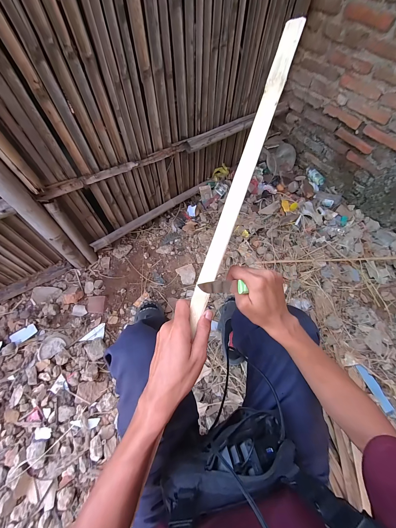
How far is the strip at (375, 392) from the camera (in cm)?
86.3
